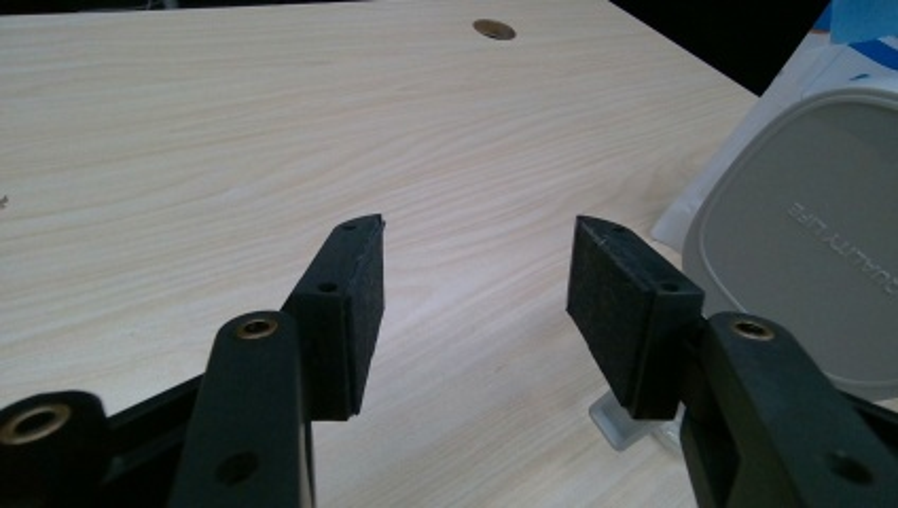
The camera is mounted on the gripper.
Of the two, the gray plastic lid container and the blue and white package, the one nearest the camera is the gray plastic lid container.
